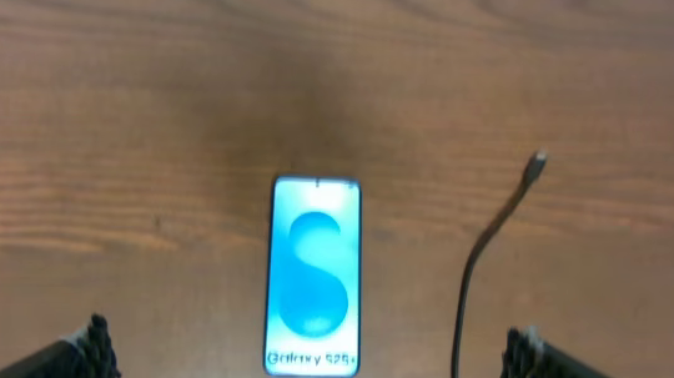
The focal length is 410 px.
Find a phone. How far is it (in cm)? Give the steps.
Position in the image: (312, 343)
Edge pixels: (310, 375), (319, 177)
Apparent size = √((319 − 310)² + (375 − 177)²) = 198 px
Physical size ≈ 15.9 cm
Distance from the camera = focal length × physical size / apparent size = 410 × 15.9 / 198 = 32.9 cm
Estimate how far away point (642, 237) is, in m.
0.37
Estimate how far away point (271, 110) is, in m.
0.36
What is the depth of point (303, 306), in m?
0.32
